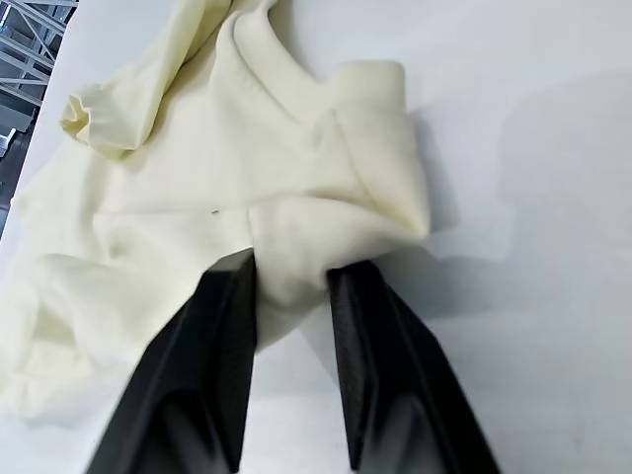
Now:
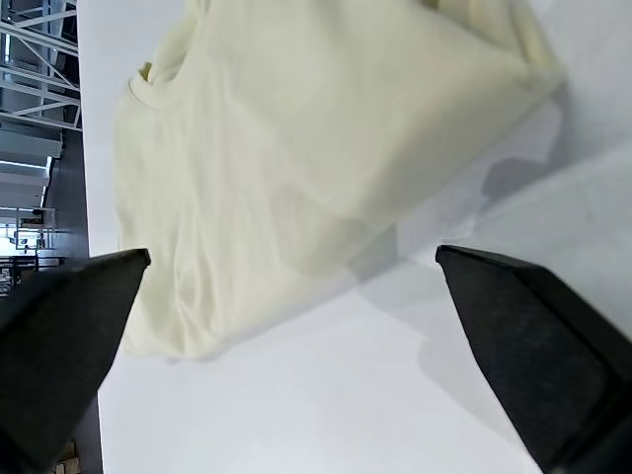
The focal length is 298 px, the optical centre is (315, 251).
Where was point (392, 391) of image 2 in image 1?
out of view
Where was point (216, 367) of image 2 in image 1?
[31, 456]
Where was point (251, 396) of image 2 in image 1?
out of view
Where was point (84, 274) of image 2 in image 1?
on the gripper
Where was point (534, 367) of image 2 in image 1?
on the gripper
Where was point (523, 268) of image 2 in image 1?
on the gripper
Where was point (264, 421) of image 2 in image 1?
out of view
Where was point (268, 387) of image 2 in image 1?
out of view
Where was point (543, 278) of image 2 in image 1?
on the gripper
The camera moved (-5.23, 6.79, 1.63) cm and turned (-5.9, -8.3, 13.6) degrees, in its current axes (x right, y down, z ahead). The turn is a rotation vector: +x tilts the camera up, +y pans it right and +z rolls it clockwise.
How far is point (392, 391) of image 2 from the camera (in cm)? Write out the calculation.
Match in image 1: out of view, so can't triangulate
Depth ≈ 11.9 cm
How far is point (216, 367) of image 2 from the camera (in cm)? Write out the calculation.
Match in image 1: (31, 456)
Lens distortion: too large to triangulate
Depth ≈ 21.0 cm
